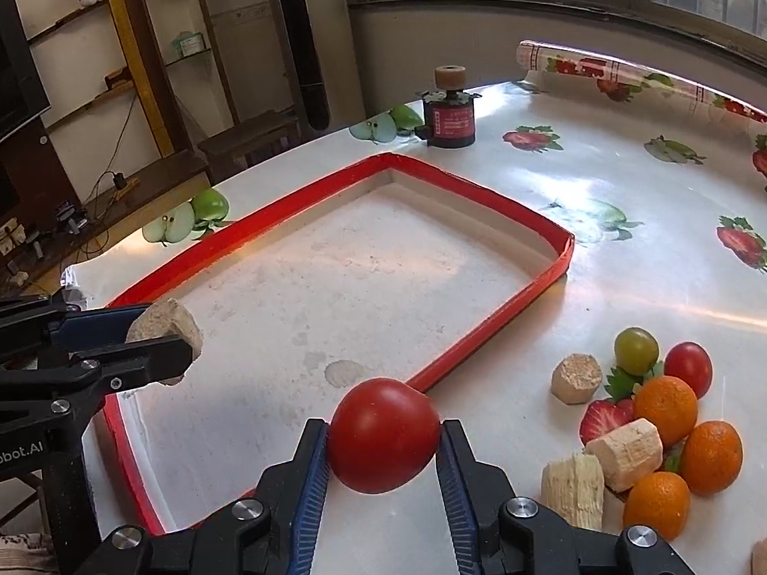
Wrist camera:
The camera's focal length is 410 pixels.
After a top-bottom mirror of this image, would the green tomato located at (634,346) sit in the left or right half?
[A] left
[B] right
[B]

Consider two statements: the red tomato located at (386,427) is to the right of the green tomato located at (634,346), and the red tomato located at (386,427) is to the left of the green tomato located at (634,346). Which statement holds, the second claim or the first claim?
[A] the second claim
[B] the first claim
[A]

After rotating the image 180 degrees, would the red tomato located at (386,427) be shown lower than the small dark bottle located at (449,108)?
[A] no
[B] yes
[A]

